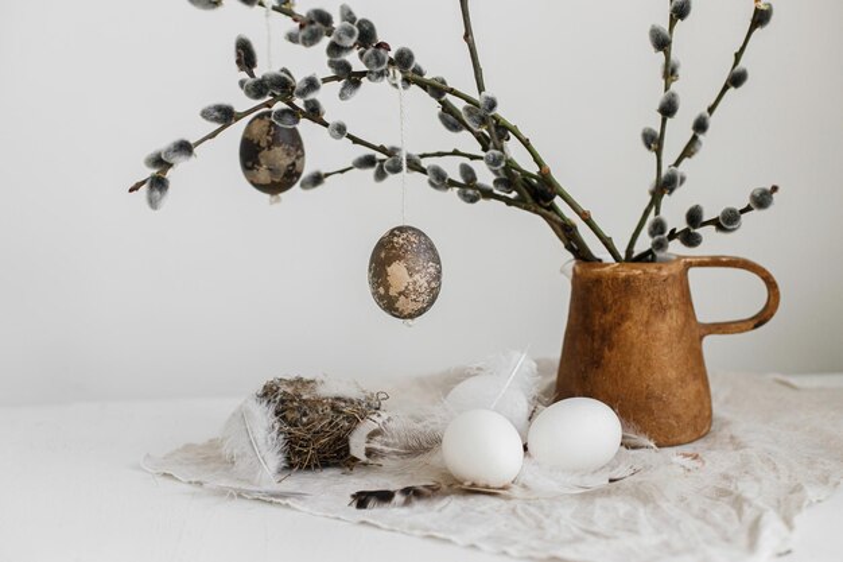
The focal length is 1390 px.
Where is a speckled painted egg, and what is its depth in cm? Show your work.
Location: (404, 272)
Opposite edges: (404, 227), (406, 318)
Apparent span = sqrt((406 - 404)^2 + (318 - 227)^2) = 91 px
Physical span ≈ 5.4 cm
Distance = focal length * physical span / apparent span = 1390 * 5.4 / 91 = 82.5 cm
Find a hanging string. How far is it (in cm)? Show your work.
Location: (403, 143)
Opposite edges: (395, 68), (411, 326)
Apparent span = sqrt((411 - 395)^2 + (326 - 68)^2) = 258 px
Physical span ≈ 14.9 cm
Distance = focal length * physical span / apparent span = 1390 * 14.9 / 258 = 80.3 cm
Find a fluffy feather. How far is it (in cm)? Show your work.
Location: (397, 435)
Opposite edges: (349, 445), (445, 426)
Apparent span = sqrt((445 - 349)^2 + (445 - 426)^2) = 98 px
Physical span ≈ 6.1 cm
Distance = focal length * physical span / apparent span = 1390 * 6.1 / 98 = 86.5 cm
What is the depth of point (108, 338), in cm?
114.3
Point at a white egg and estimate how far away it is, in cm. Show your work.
Location: (575, 435)
Opposite edges: (527, 441), (620, 429)
Apparent span = sqrt((620 - 527)^2 + (441 - 429)^2) = 94 px
Physical span ≈ 5.6 cm
Distance = focal length * physical span / apparent span = 1390 * 5.6 / 94 = 82.8 cm
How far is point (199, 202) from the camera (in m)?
1.122
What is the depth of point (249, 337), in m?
1.153
